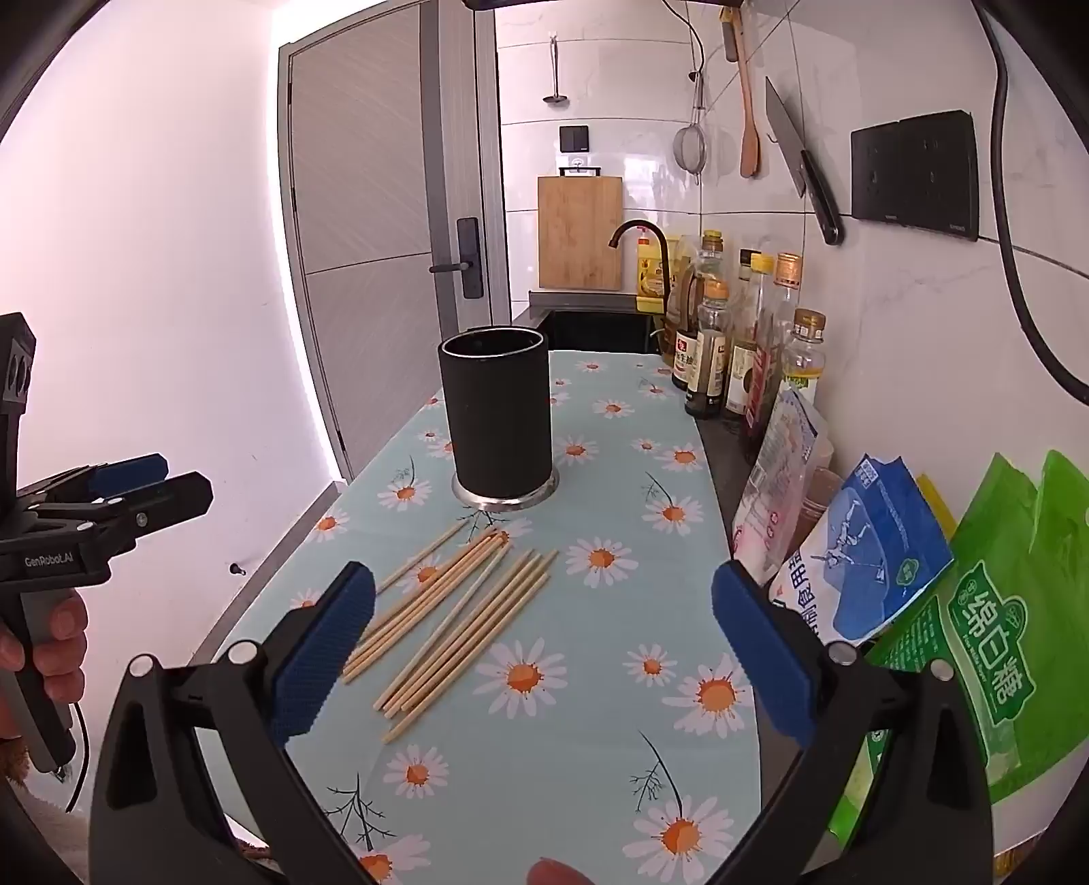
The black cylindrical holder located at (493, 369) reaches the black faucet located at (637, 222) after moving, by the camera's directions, 28.7 cm right, 51.4 cm up and 58.0 cm forward.
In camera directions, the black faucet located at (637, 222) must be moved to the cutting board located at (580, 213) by 13.0 cm left, 12.1 cm up and 15.7 cm forward.
